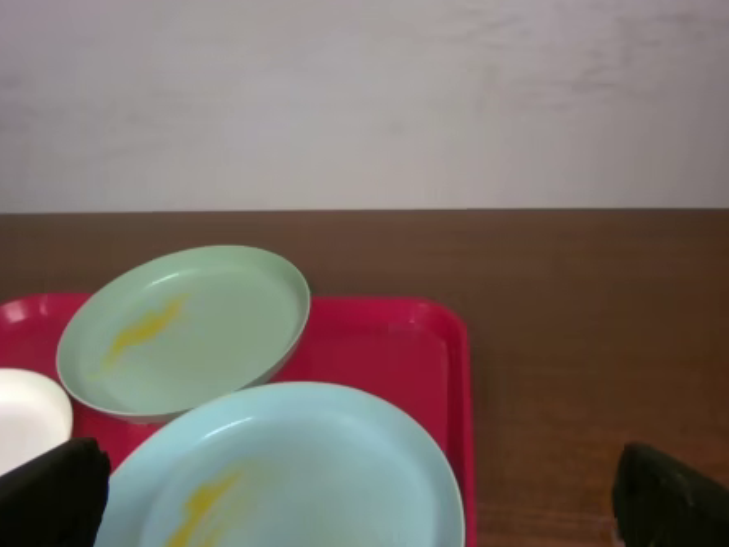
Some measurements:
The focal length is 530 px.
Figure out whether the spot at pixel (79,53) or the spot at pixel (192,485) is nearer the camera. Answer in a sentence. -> The nearer one is the spot at pixel (192,485).
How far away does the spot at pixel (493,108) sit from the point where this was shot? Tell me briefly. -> Looks like 55.6 cm.
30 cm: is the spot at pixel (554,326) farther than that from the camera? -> Yes
